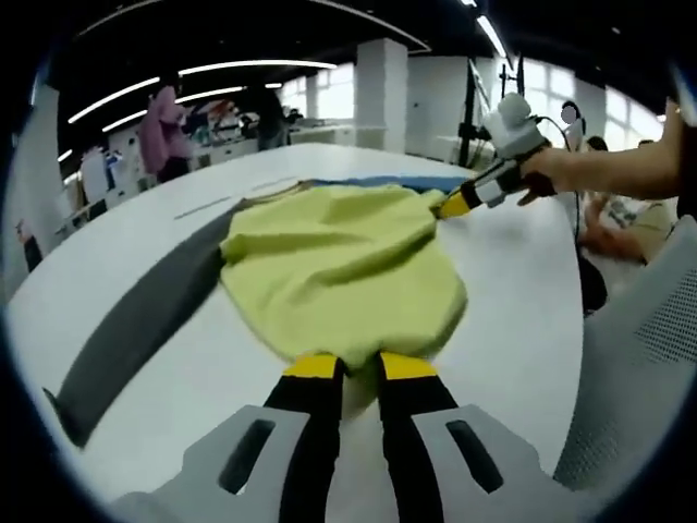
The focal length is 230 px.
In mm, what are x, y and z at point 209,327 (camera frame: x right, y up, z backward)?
(-114, -54, -145)

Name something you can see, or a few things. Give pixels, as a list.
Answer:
- grey sleeve (137,321)

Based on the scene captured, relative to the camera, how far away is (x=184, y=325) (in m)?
0.14

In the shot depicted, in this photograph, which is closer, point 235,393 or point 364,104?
point 235,393

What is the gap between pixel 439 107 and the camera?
12.859ft

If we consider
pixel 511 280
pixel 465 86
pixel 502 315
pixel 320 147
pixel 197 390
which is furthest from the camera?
pixel 465 86

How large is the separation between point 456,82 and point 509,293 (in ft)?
17.00

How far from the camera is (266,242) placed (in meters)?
0.22

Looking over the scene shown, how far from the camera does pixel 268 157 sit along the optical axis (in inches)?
30.20

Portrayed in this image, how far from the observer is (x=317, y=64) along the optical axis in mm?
4101

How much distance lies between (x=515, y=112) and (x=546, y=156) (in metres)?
0.06

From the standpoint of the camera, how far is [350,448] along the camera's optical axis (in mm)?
85

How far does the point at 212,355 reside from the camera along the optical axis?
0.12 metres

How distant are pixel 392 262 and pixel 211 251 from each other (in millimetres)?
181

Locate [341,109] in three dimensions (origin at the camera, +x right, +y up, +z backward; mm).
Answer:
(-392, 3356, -4523)

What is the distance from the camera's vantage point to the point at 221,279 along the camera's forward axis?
0.19 meters

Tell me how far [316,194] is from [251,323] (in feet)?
0.65

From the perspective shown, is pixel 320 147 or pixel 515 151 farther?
pixel 320 147
